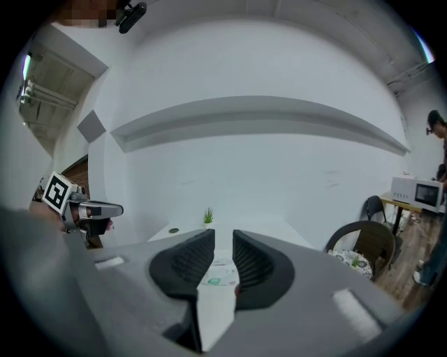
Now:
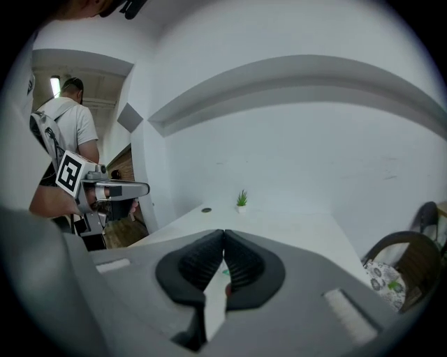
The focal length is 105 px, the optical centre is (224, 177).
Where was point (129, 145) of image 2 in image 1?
[85, 156]
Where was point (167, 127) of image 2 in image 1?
[129, 142]
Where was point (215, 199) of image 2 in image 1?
[180, 218]
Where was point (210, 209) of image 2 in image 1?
[177, 229]
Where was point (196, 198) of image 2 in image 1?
[159, 218]
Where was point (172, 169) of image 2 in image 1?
[133, 187]
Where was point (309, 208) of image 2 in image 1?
[265, 219]
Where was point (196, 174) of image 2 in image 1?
[160, 194]
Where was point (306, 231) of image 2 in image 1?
hidden
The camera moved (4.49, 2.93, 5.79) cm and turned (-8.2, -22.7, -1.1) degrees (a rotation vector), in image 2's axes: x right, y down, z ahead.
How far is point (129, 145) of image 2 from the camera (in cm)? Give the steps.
Same point in image 1: (85, 156)
Lens distortion: too large to triangulate
Depth by eye: about 114.0 cm
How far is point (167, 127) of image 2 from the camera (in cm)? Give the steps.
Same point in image 1: (129, 142)
Lens distortion: too large to triangulate
Depth by eye: about 84.1 cm
